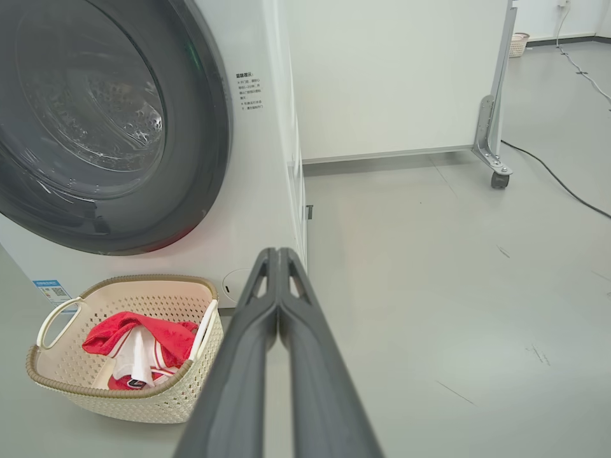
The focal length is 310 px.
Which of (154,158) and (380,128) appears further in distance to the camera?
(380,128)

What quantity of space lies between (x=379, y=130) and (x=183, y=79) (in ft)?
2.632

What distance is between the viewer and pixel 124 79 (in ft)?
1.337

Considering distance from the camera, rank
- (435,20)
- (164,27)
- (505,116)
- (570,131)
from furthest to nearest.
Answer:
(505,116)
(570,131)
(435,20)
(164,27)

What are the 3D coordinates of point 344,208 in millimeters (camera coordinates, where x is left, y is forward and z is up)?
(-118, 1001, 63)

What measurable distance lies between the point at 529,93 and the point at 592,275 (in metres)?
1.505

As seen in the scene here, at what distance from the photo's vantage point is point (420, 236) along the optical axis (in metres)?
0.846

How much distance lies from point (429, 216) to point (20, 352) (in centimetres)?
109.5

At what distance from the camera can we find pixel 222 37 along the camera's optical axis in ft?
1.246

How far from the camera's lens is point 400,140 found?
1085 millimetres

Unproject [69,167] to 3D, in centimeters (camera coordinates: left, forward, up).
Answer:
(40.2, 49.0, 10.8)

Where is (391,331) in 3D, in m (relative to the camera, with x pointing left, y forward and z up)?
(-0.166, 0.609, -0.198)

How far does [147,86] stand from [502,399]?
2.279ft

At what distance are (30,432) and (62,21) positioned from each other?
664 mm

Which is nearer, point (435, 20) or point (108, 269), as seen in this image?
point (108, 269)

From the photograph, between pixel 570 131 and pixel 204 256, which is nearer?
pixel 204 256

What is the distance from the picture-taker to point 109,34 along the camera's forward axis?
367mm

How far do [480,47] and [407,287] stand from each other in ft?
2.352

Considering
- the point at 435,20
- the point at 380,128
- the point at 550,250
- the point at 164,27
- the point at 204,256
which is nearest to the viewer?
the point at 164,27

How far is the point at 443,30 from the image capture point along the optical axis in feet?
2.990

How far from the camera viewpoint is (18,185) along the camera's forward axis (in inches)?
18.01

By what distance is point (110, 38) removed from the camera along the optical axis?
1.216 feet

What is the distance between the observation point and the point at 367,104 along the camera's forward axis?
1.020 meters
